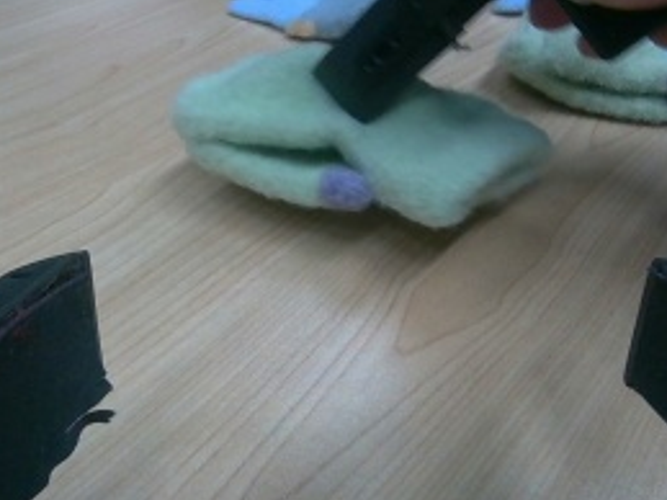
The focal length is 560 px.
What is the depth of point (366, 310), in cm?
16.4
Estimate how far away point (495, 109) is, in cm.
18.6
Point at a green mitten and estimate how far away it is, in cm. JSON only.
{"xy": [446, 155], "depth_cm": 16.7}
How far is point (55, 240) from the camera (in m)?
0.193
